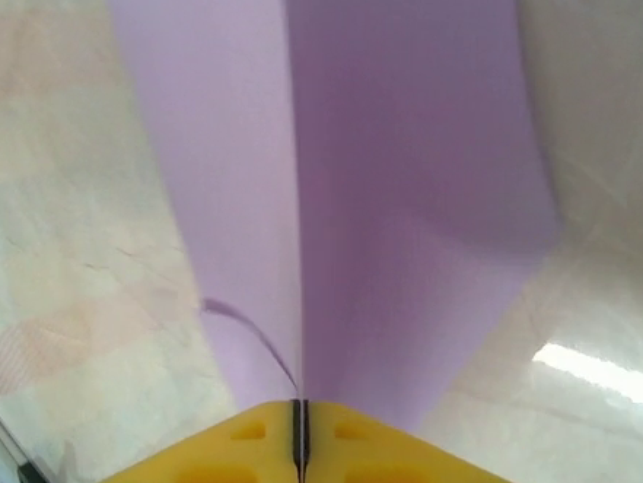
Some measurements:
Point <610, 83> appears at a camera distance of 95 millimeters.
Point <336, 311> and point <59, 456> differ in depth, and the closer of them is point <336, 311>.
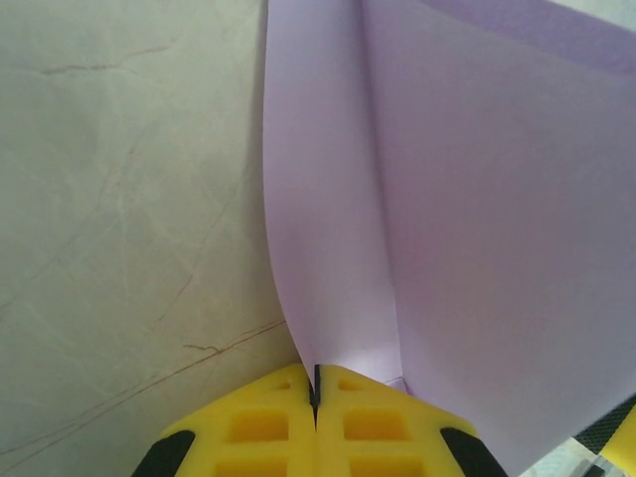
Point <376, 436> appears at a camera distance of 72 millimeters.
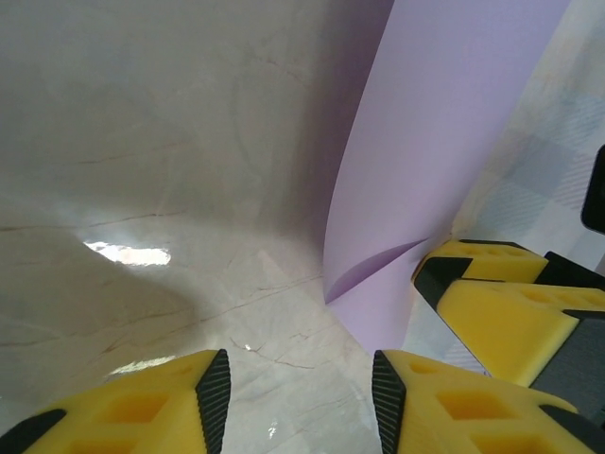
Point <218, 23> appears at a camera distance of 61 millimeters.
